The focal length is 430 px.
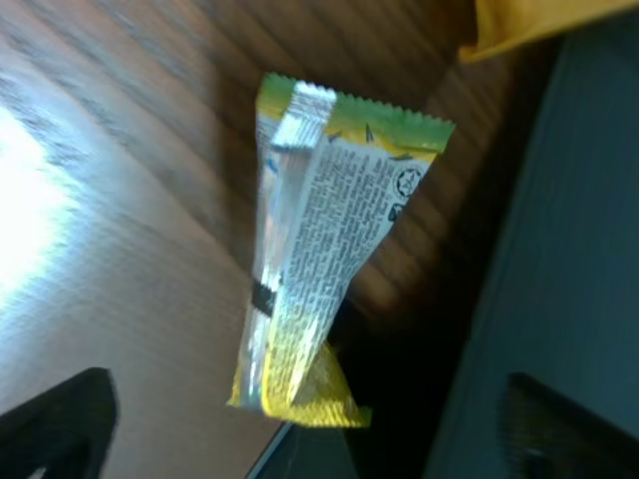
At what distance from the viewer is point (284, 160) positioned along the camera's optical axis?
128 mm

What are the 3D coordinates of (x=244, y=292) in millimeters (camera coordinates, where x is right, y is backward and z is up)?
(-28, -162, -20)

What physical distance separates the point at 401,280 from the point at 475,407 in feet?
0.200

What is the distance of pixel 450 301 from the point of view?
0.187m

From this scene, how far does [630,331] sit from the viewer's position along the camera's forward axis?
161 millimetres

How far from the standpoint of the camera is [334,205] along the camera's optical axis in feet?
0.412

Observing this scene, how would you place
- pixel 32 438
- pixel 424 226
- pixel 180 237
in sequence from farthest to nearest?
pixel 424 226
pixel 180 237
pixel 32 438

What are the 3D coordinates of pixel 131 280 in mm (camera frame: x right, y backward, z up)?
(-66, -149, -14)

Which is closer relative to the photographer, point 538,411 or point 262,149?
point 538,411

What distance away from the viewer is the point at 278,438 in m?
0.197

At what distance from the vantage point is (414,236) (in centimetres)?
16.9

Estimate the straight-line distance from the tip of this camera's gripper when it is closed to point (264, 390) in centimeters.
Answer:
5.3

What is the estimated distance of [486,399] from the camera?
0.128 metres

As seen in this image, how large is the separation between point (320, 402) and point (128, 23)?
129 millimetres

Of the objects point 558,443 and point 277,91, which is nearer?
point 558,443

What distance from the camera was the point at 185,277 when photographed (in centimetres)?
15.4

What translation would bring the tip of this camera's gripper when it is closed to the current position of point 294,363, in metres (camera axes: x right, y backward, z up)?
(-0.004, -0.044, -0.006)

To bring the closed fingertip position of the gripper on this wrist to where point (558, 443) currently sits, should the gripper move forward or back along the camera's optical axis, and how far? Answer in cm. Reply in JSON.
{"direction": "back", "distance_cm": 2.1}

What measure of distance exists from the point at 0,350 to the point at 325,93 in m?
0.144

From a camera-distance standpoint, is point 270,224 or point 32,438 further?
point 270,224

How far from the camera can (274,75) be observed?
0.131m

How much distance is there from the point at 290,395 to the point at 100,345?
0.246 ft

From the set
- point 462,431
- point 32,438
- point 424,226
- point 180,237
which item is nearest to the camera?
point 32,438

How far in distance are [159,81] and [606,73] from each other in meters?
0.152

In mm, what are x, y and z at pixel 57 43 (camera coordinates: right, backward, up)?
(-72, -115, 54)

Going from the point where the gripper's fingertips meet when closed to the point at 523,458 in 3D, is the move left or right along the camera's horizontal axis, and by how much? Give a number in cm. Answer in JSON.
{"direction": "right", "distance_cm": 4.5}

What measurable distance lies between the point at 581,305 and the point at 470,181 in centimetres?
5.7
